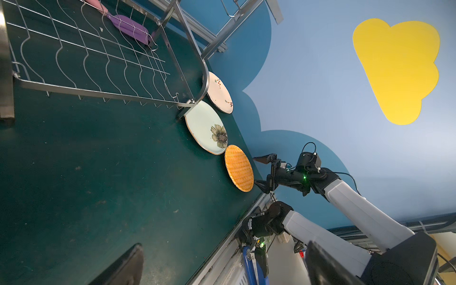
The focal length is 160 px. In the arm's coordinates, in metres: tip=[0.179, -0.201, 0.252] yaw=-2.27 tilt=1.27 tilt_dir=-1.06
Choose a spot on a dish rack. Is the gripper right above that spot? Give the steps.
Dish rack: at (57, 43)
Going straight down, the gripper lands at: (93, 272)
Gap right in the image ~ -0.190 m
Gap up in the image ~ 0.318 m
Image right, in the arm's axes = (cos(yaw), sin(yaw)) = (cos(-2.27), sin(-2.27)) = (-0.644, -0.765)
Image up, in the arm's axes = (-sin(yaw), cos(yaw)) = (0.765, -0.644)
Move = gap right * image right + gap up * image up = -0.190 * (-0.644, -0.765) + 0.318 * (0.765, -0.644) = (0.366, -0.059) m
Goal = tip + move = (0.179, -0.201) + (0.366, -0.059) = (0.545, -0.260) m
Distance to move = sqrt(0.366**2 + (-0.059)**2) = 0.371 m
Lined up (within 0.02 m)? 0.371 >= 0.02, so no
